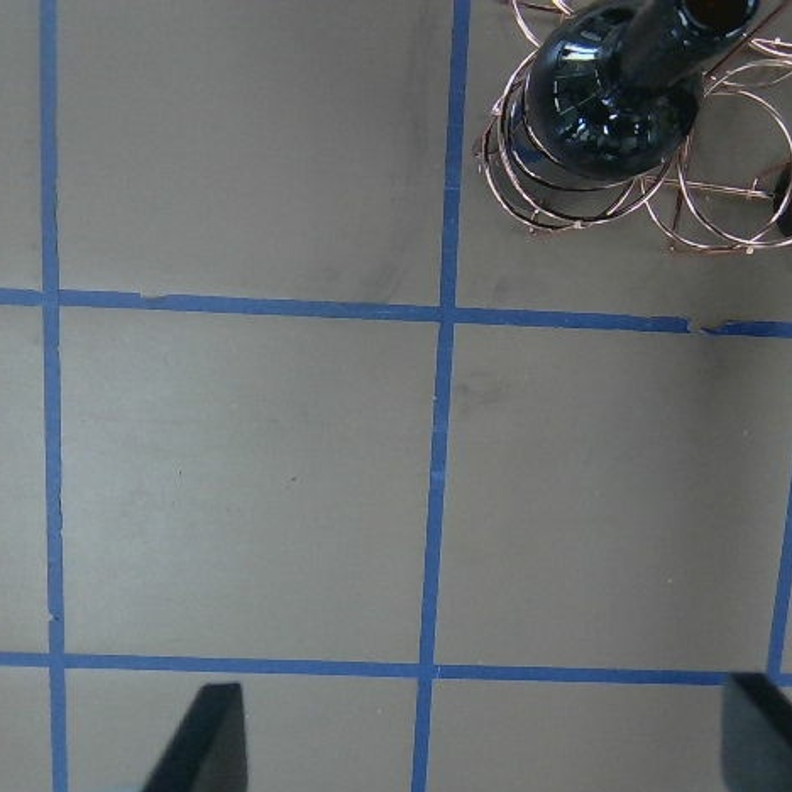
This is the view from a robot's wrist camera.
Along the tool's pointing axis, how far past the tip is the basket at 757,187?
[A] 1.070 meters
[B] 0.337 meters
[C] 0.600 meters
B
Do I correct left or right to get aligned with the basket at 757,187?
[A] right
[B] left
A
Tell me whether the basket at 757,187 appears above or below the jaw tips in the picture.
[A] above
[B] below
A
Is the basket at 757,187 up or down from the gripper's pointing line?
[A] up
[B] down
A
